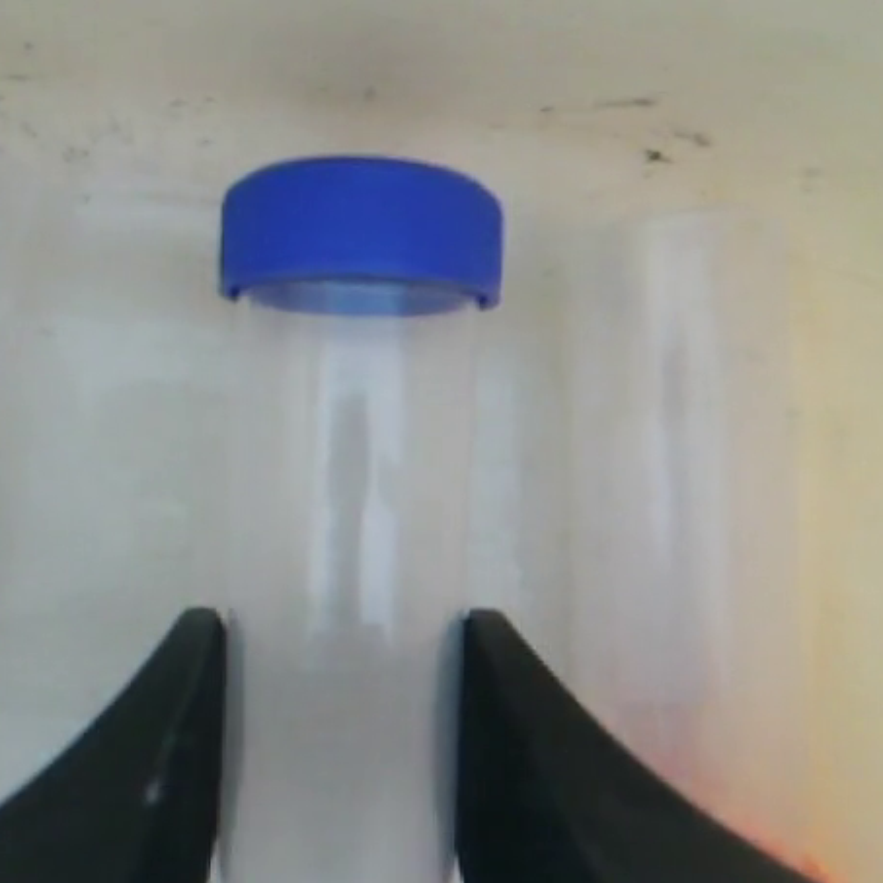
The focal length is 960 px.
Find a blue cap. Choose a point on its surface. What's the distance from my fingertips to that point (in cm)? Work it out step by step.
Where the fingertips would meet: at (341, 680), depth: about 12.0 cm
Blue cap: at (363, 219), depth: about 8.9 cm
Forward = object depth - fingertip depth = 8.9 - 12.0 = -3.1 cm
Right of the fingertips: about 0.2 cm
Down from the fingertips: about -5.1 cm
Distance = sqrt(forward^2 + right^2 + down^2) = sqrt((-3.1)^2 + 0.2^2 + (-5.1)^2) = 6.0 cm
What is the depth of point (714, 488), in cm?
16.0
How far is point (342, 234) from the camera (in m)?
0.090
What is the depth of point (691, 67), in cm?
15.9
